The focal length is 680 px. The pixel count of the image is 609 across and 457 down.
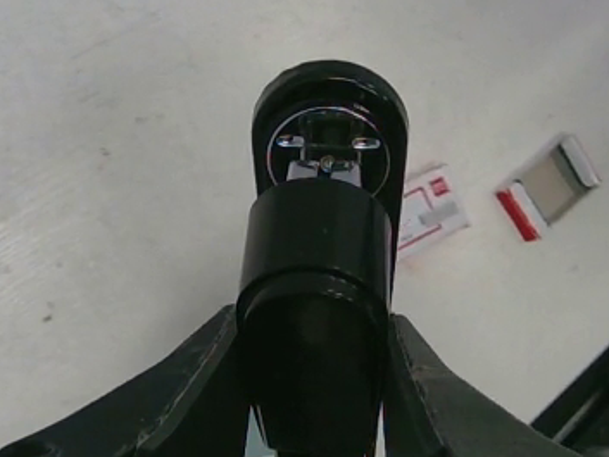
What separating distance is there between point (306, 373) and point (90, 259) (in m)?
0.231

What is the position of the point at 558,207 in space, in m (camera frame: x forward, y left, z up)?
(0.428, -0.163, 0.013)

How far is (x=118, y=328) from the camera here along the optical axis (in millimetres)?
333

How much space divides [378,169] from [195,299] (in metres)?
0.207

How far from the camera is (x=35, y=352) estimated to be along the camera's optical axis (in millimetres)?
320

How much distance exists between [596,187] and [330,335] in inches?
14.54

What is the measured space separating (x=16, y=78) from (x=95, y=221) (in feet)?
0.254

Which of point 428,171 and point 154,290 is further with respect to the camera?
point 428,171

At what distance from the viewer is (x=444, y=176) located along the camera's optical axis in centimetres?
39.2

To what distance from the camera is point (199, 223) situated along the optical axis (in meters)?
0.353

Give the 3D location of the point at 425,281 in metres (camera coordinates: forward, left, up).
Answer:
(0.393, -0.071, -0.031)

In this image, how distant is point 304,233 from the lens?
0.395 feet

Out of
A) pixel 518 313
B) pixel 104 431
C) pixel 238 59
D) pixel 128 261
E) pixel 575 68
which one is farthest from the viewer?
pixel 575 68

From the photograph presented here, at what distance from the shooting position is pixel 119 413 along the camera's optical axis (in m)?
0.088

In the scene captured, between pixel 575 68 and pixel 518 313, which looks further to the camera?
pixel 575 68

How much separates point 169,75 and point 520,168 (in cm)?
22.1

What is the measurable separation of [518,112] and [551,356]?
0.156 m

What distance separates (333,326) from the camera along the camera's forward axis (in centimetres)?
11.9

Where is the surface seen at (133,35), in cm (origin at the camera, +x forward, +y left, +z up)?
(35.4, 8.7, 9.9)

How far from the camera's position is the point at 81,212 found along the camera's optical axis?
335 millimetres

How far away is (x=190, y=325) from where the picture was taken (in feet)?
1.132

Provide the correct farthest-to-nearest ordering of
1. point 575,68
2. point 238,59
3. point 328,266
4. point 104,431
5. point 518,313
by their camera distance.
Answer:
point 575,68 → point 518,313 → point 238,59 → point 328,266 → point 104,431

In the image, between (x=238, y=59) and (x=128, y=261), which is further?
(x=238, y=59)
